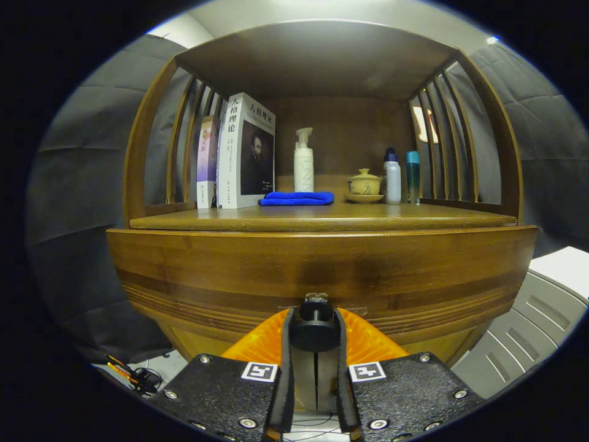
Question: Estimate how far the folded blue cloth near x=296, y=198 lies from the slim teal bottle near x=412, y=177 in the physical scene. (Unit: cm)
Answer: approximately 27.8 cm

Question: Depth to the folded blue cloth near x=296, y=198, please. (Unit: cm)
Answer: approximately 39.4 cm

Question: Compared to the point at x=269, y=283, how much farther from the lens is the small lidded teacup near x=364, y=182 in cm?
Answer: approximately 22.5 cm

